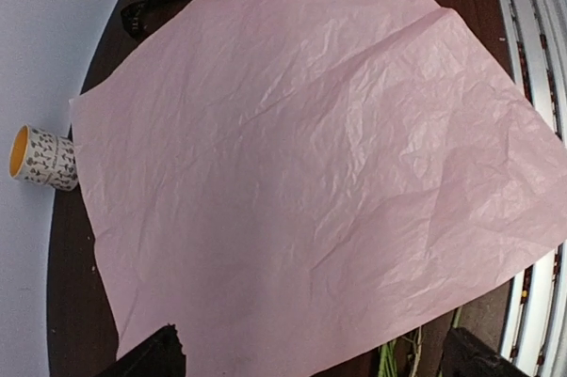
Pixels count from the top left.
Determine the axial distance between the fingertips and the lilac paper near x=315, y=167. 22.3 cm in the pointing direction.
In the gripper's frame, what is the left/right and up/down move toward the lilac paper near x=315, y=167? Move the gripper 0.2 cm right and 2.3 cm down.
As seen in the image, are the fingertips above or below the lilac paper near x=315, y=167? The fingertips appear below the lilac paper near x=315, y=167 in the image.
